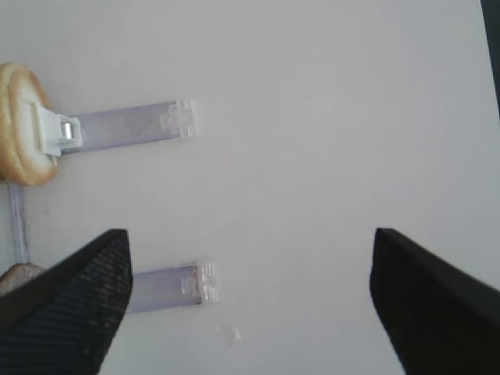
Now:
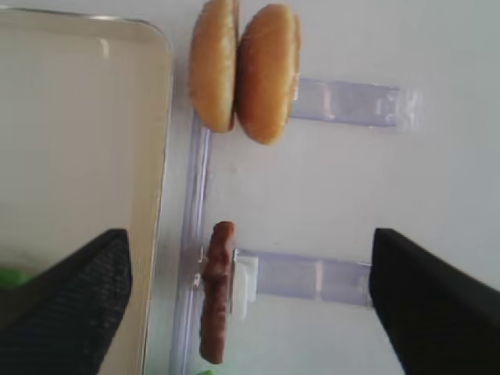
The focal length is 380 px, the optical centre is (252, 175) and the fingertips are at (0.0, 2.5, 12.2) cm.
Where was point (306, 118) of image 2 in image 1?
[99, 148]
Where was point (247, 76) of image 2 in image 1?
out of view
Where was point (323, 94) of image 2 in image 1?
[110, 123]
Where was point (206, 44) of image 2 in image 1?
out of view
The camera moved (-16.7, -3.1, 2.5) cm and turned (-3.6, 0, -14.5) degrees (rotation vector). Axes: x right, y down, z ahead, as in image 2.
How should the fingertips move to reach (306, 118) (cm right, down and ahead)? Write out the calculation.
In image 1: (99, 148)
Lens distortion: small
With the camera's turn undone = (99, 148) rotated by (3.6, 0, 14.5) degrees = (112, 86)
Disparity in x = 112 - 306 = -194 px
Pixels from centre = 112 - 252 = -140 px
Depth = (focal length × move right - pixels from centre × move ahead) / disparity = (380 × (-16.7) - (-140) × 2.5) / (-194) = (-6346 - (-350)) / (-194) = -5996 / (-194) = 30.9 cm
Right of the camera = (x - centre x) × depth / focal length = (306 - 252) × 30.9 / 380 = 4.4 cm
Down from the camera = (y - centre y) × depth / focal length = (118 - 175) × 30.9 / 380 = -4.6 cm
Offset = (right, down, depth) - fingertips = (4.4, -4.6, 30.9) - (0.0, 2.5, 12.2) = (4.4, -7.1, 18.7) cm
Between the fingers? no
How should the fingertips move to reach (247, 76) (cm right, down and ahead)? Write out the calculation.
In image 1: out of view, so can't triangulate
Depth by eye ≈ 23.1 cm
Right of the camera = (x - centre x) × depth / focal length = (247 - 252) × 23.1 / 380 = -0.3 cm
Down from the camera = (y - centre y) × depth / focal length = (76 - 175) × 23.1 / 380 = -6.0 cm
Offset = (right, down, depth) - fingertips = (-0.3, -6.0, 23.1) - (0.0, 2.5, 12.2) = (-0.3, -8.5, 10.9) cm
Between the fingers? no
